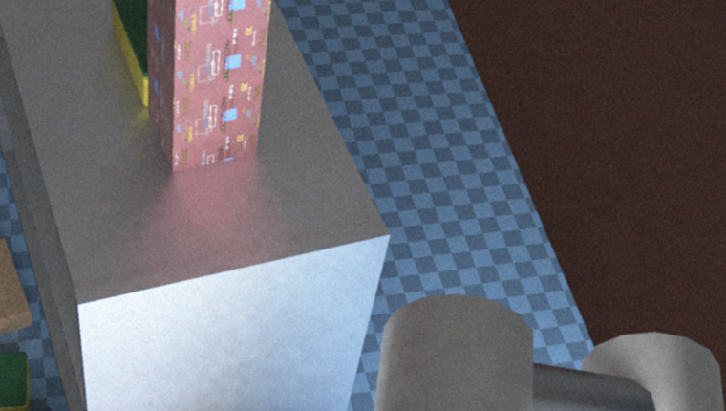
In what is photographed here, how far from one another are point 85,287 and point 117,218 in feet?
0.220

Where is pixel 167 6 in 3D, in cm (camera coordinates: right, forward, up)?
(-13.6, 80.8, 13.8)

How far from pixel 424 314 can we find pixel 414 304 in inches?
0.57

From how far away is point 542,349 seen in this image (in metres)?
1.316

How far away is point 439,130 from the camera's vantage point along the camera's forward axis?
151.4 cm

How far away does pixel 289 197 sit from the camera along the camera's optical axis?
918 mm

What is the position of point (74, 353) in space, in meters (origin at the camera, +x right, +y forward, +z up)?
(-0.250, 1.009, -0.128)

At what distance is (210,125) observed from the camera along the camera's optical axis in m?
0.893

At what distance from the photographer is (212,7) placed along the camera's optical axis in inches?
31.53

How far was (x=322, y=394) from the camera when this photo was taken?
1.071 metres

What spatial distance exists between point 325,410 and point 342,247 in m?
0.260

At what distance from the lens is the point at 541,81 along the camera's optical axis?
2675mm

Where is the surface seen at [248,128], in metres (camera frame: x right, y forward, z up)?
(-0.090, 0.914, 0.060)

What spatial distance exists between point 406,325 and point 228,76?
24.7cm

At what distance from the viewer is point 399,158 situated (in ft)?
4.834

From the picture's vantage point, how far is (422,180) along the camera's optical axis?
57.28 inches

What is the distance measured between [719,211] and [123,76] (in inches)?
70.78
